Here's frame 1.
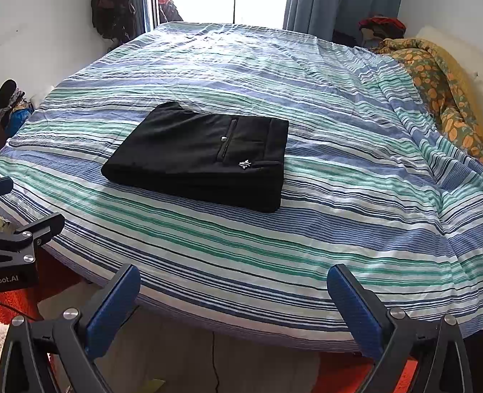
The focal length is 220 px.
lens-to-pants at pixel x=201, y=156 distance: 14.3 inches
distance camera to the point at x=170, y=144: 15.2 inches
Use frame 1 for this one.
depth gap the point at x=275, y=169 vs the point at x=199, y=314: 3.3 inches
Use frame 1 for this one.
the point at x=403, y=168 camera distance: 17.9 inches
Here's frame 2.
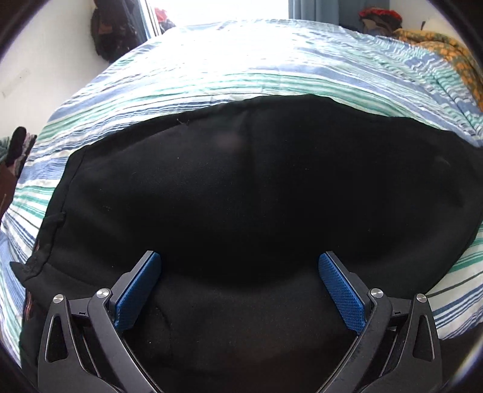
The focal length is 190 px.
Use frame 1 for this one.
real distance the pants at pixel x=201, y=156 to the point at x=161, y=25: 61.5 inches
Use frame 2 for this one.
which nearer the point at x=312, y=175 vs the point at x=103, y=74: the point at x=312, y=175
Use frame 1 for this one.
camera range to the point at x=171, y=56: 31.6 inches
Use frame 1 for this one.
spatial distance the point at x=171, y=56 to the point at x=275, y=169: 32.5 inches
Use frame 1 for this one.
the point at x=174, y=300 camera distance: 10.2 inches
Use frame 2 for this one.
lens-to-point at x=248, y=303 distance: 3.6 inches
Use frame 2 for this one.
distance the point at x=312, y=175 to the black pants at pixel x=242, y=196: 2.1 inches
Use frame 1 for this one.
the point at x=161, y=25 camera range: 47.4 inches
